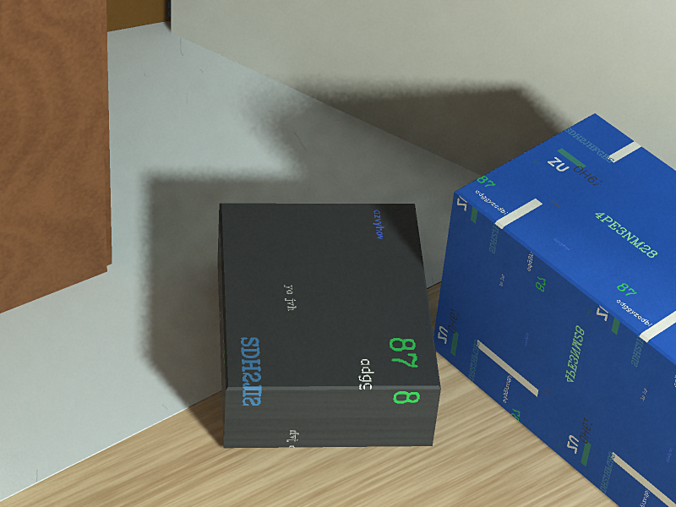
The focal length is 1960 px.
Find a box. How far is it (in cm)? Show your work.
Position in the image: (324, 327)
Opposite edges: (219, 326), (431, 324)
Apparent size = √((431 − 219)² + (326 − 324)²) = 212 px
Real size ≈ 7.1 cm
Distance from the camera = focal length × real size / apparent size = 1960 × 7.1 / 212 = 65.6 cm
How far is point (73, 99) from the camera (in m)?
0.643
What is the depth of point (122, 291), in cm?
69.9
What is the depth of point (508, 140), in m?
0.739
